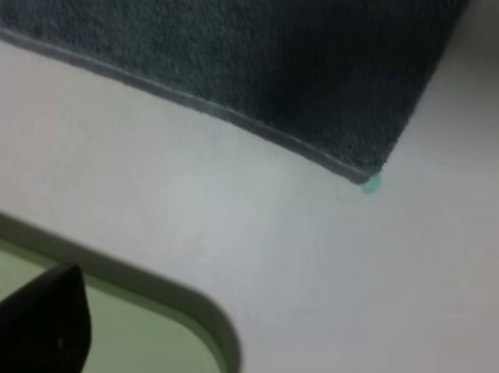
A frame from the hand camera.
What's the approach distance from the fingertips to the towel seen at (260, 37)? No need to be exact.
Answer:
0.10 meters
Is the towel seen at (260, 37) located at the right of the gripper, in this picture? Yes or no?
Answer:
no
